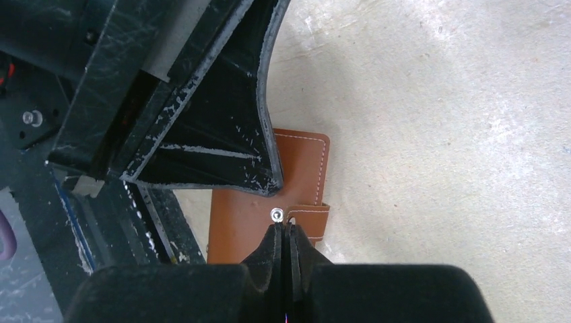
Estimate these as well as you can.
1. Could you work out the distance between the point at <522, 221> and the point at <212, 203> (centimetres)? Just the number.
19.0
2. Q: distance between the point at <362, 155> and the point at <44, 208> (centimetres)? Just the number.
26.7
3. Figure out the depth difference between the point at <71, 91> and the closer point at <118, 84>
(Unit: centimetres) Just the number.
15.4
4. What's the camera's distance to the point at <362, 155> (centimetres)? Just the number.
18.6
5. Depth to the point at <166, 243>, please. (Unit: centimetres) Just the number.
23.0
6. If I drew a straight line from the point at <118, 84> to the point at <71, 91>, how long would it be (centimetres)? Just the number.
20.5
